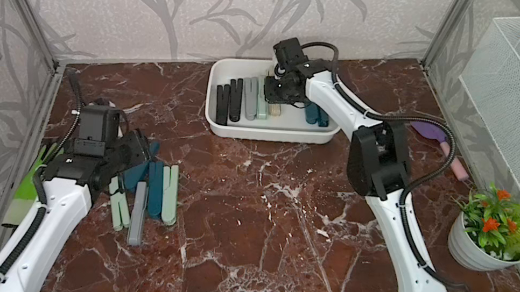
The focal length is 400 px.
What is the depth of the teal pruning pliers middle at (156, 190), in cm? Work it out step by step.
Real span ≈ 14.2 cm
Endpoints: (156, 161), (156, 220)
Span in pixels = 220 − 161 = 59 px
Distance from the camera = focal length × real span / span in pixels = 400 × 14.2 / 59 = 96.3 cm
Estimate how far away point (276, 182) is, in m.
0.974
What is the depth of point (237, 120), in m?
1.080
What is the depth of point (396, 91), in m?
1.162
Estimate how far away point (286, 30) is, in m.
1.189
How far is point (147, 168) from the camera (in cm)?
97.7
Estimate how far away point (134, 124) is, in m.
1.088
